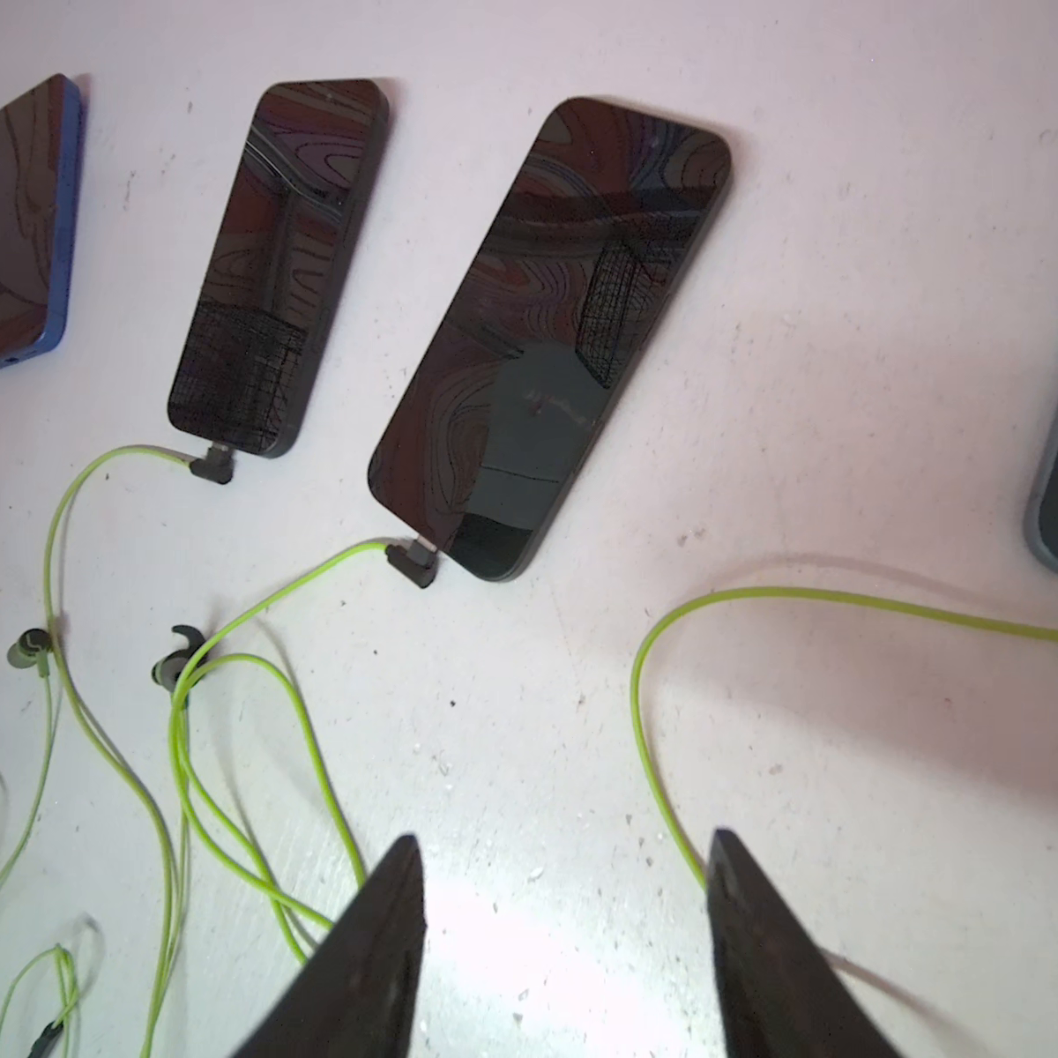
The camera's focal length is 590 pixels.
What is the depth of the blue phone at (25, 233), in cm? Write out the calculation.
Real size ≈ 15.4 cm
Edge pixels: (12, 364), (41, 84)
Apparent size = √((41 − 12)² + (364 − 84)²) = 281 px
Distance = focal length × real size / apparent size = 590 × 15.4 / 281 = 32.3 cm
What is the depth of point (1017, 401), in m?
0.15
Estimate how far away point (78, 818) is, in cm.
25.0
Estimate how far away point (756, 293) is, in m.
0.18
